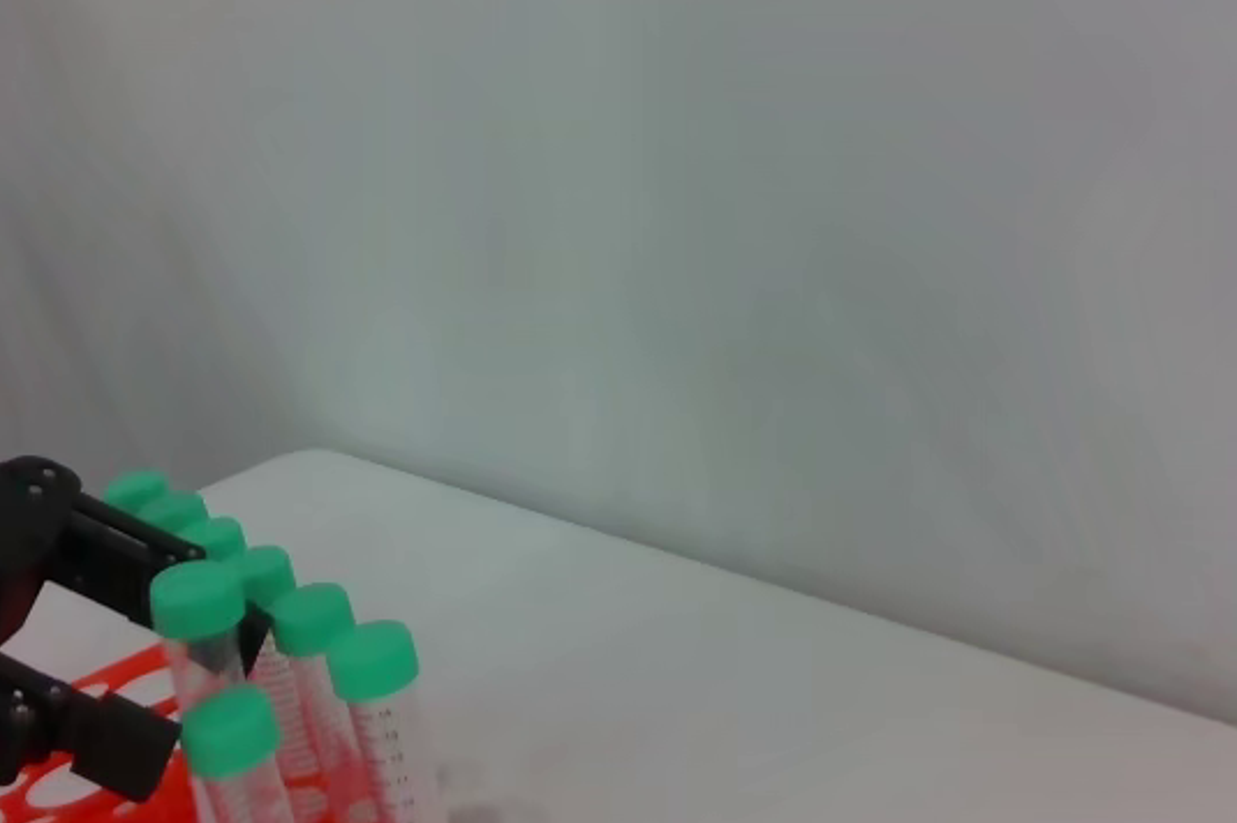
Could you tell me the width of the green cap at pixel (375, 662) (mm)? 20mm
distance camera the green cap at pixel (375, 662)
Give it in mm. 325mm
